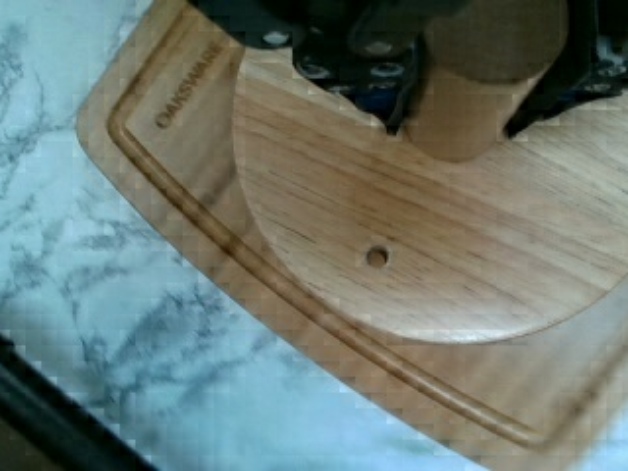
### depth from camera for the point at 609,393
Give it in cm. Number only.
26.9

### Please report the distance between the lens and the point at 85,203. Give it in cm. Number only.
33.0

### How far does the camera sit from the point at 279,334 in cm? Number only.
29.2

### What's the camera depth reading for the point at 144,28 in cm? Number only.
30.5

